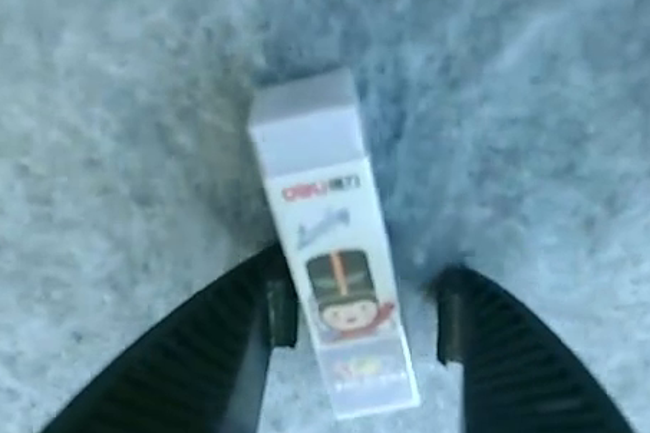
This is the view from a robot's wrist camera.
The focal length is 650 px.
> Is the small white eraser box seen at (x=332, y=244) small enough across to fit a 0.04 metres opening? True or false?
True.
